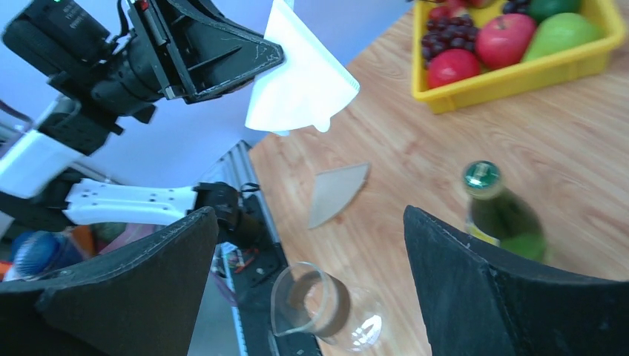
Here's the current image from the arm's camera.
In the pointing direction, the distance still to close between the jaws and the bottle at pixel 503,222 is 6cm.
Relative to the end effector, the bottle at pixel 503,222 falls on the right.
